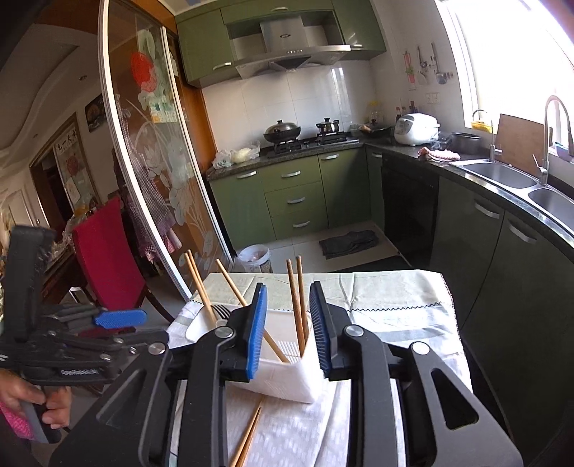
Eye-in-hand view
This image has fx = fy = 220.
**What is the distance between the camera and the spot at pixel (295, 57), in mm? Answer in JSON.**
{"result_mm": 1347}

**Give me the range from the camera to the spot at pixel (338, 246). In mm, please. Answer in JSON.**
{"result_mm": 1791}

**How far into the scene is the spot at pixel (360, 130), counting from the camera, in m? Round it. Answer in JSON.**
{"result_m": 1.72}

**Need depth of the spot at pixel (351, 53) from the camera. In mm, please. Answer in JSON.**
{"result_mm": 1389}

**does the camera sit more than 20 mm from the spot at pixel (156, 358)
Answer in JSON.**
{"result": true}

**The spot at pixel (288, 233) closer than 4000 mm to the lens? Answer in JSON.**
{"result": true}

